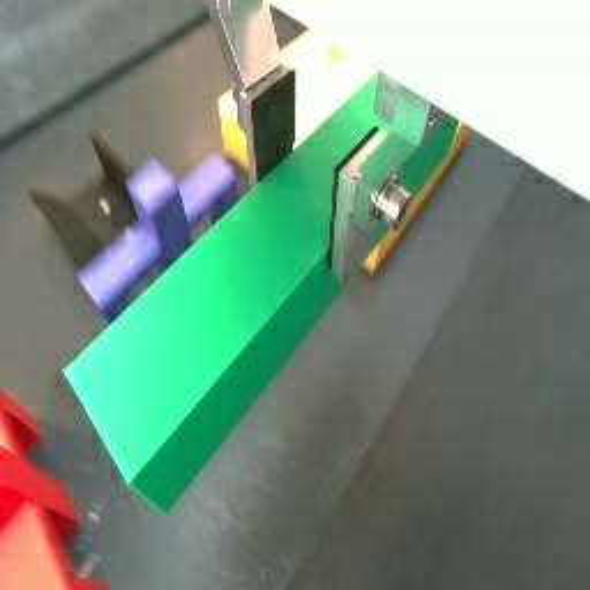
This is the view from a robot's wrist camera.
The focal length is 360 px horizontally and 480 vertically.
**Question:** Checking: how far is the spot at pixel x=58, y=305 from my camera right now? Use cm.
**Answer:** 36.6

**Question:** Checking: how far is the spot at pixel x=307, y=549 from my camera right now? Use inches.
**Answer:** 10.7

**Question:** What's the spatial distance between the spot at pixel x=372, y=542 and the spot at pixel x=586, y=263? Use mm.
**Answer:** 231

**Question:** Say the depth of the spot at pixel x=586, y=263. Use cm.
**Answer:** 27.8

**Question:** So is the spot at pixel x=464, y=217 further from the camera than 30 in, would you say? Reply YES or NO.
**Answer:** NO

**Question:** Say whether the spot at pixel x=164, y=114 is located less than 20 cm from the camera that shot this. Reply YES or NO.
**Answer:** NO

